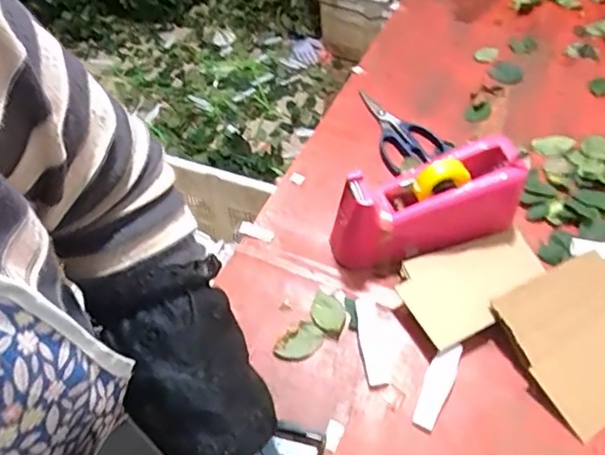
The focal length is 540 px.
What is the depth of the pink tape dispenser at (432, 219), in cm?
57.8
